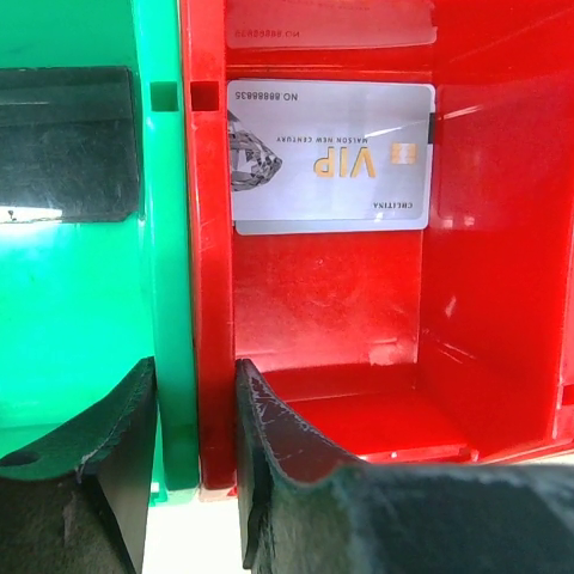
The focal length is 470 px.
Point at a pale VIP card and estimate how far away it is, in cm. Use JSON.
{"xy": [333, 156], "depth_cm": 18.3}
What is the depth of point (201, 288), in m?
0.116
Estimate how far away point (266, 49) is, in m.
0.170
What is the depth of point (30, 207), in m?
0.179
